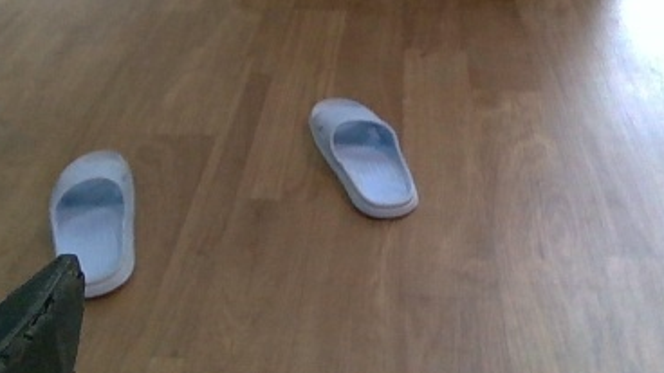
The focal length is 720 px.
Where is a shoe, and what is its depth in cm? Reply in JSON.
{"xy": [92, 200], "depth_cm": 87.0}
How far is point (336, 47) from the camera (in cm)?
126.3
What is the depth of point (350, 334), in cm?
74.0
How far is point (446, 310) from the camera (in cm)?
76.1
